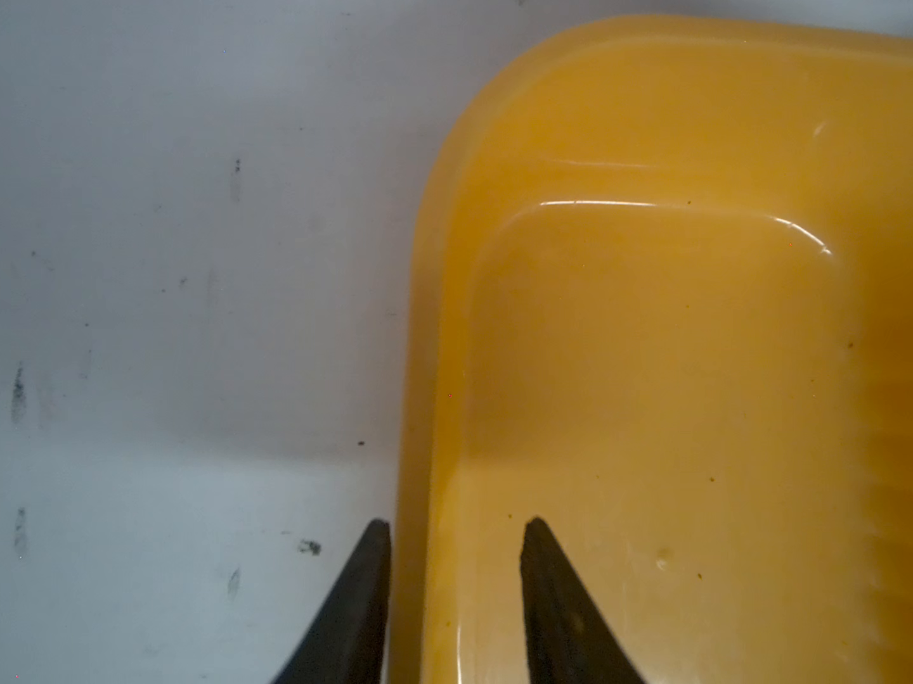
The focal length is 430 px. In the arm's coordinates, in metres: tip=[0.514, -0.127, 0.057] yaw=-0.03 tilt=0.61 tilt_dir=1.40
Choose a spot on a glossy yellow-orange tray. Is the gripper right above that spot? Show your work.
Glossy yellow-orange tray: pixel (738, 276)
Going straight down, the gripper lands at: (444, 493)
Error right in the picture ≈ 0.098 m
Error up in the picture ≈ 0.062 m
Picture right, in the arm's axes = (cos(yaw), sin(yaw)) = (cos(-0.03), sin(-0.03)) = (1.000, -0.030)
Picture up, in the arm's axes = (-sin(yaw), cos(yaw)) = (0.030, 1.000)
Move = error right * picture right + error up * picture up = 0.098 * (1.000, -0.030) + 0.062 * (0.030, 1.000) = (0.100, 0.059) m
New position = tip + move = (0.514, -0.127) + (0.100, 0.059) = (0.614, -0.068) m
Length of the move = sqrt(0.100^2 + 0.059^2) = 0.116 m
Lined up (within 0.02 m)? 0.116 >= 0.02, so no
